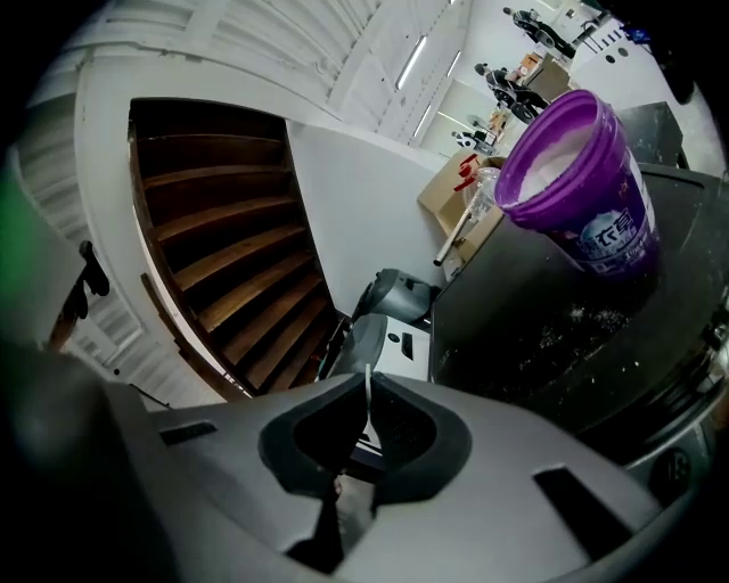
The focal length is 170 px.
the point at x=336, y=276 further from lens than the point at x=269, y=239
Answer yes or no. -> Yes.
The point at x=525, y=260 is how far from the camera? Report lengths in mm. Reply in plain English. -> From the lens, the point at x=525, y=260 is about 280mm away.
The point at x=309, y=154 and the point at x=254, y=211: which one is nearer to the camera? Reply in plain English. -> Comparing the point at x=309, y=154 and the point at x=254, y=211, the smaller distance from the camera belongs to the point at x=254, y=211.
